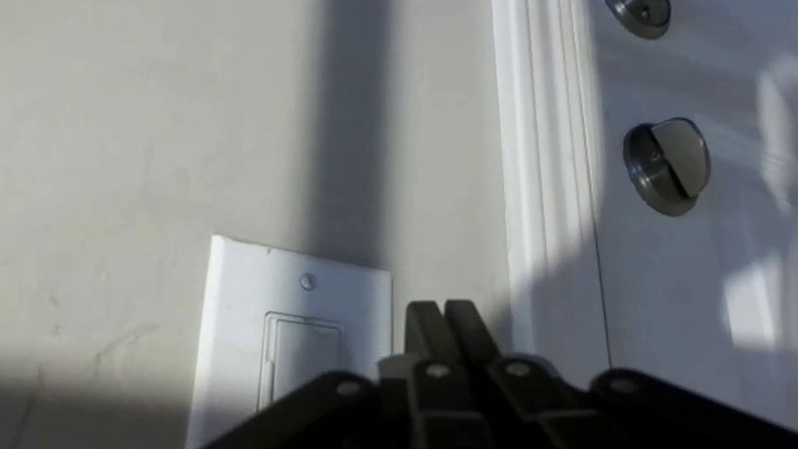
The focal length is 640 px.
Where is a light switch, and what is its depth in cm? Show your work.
Pixel: (299, 347)
Edge pixels: (263, 360), (347, 369)
Span in the image = sqrt((347 - 263)**2 + (369 - 360)**2) = 84 px
Actual span ~ 3.5 cm
Distance = focal length * actual span / span in the image = 640 * 3.5 / 84 = 26.7 cm
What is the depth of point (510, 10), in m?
0.37
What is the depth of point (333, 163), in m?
0.29
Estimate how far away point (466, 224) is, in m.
0.32
